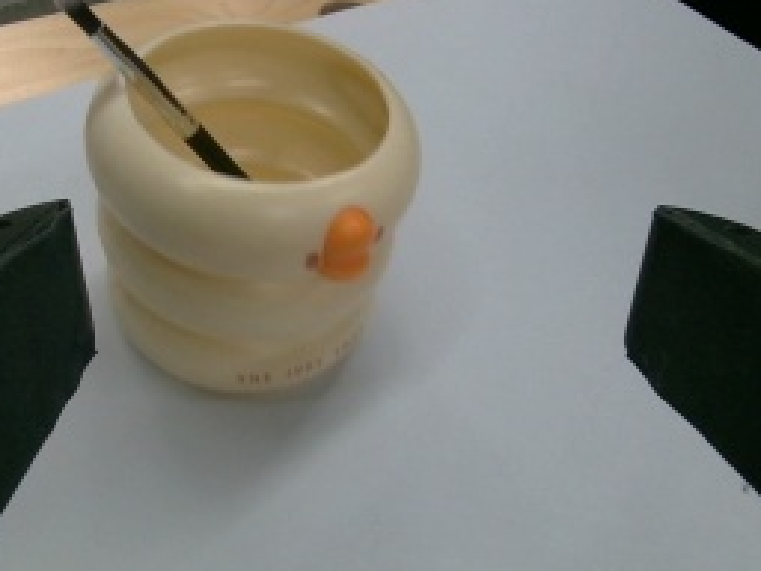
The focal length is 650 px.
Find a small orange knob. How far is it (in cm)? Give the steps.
Pixel: (352, 233)
Edges: (337, 276), (361, 209)
Size in the image = √((361 - 337)² + (276 - 209)²) = 71 px
Actual size ≈ 2.0 cm
Depth = focal length · actual size / size in the image = 650 · 2.0 / 71 = 18.3 cm
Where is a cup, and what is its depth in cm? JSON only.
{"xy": [248, 260], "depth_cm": 17.1}
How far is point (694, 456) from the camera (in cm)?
25.7
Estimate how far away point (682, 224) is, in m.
0.086
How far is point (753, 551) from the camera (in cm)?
23.6
